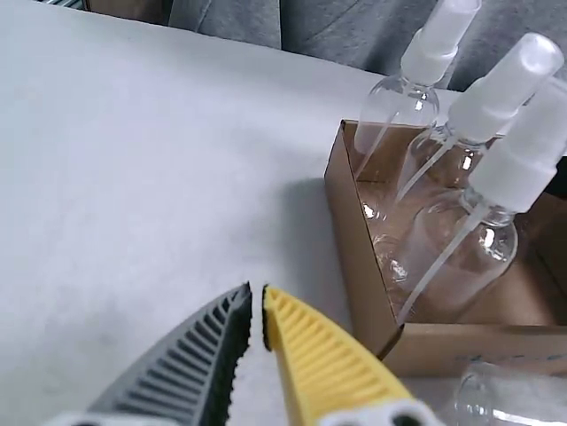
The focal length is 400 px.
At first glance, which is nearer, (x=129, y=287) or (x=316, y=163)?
(x=129, y=287)

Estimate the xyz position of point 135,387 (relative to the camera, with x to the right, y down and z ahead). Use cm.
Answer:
(-3.0, 3.5, 8.2)

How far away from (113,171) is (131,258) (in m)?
0.07

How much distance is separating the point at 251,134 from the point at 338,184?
0.10m

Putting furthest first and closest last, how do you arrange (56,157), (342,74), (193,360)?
(342,74) → (56,157) → (193,360)

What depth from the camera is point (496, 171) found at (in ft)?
0.46

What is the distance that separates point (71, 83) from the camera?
32.7 centimetres

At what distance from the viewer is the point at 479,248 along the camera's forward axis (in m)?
0.16

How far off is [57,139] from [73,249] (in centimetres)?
10.0

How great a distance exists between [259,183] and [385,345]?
0.488 ft

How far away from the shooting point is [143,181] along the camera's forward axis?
0.27m

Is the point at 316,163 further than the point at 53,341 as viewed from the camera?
Yes

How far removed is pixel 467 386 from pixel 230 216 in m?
0.17

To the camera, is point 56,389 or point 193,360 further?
point 56,389

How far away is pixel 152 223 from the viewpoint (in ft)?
0.83

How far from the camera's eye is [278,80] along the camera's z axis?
382mm

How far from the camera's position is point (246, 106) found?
34.8 cm

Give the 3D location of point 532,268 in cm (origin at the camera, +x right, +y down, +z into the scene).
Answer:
(17.4, 3.7, 28.0)

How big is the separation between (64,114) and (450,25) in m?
0.27

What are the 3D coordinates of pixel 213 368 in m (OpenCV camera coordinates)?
(-0.016, 0.034, 0.089)

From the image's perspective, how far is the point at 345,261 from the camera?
242 millimetres

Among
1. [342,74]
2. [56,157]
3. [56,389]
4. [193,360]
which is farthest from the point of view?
[342,74]

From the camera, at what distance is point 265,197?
28.3 centimetres
